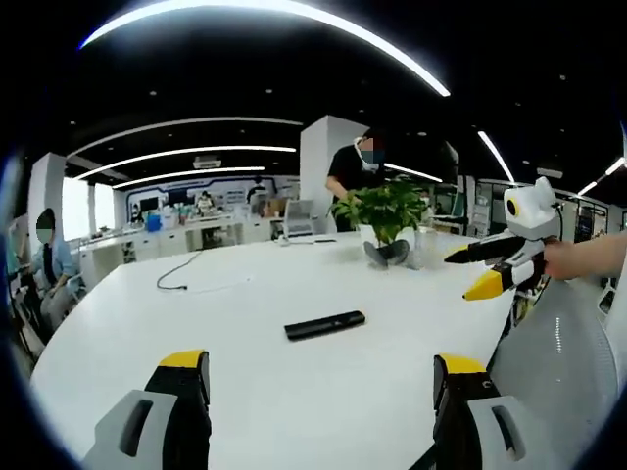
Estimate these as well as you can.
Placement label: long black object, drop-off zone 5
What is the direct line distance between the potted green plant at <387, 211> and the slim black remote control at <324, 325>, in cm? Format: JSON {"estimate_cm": 51.2}
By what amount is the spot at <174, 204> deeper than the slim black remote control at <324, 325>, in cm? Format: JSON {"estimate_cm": 385.8}
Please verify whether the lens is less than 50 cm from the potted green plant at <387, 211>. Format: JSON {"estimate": false}
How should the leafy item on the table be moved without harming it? It should be lifted by its pot and kept upright, without pulling on the leaves.
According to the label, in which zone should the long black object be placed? The long black object should be placed in zone 5.
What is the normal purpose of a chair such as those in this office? It is normally used for a person to sit on.
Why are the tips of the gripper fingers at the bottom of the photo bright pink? They are yellow, not pink.
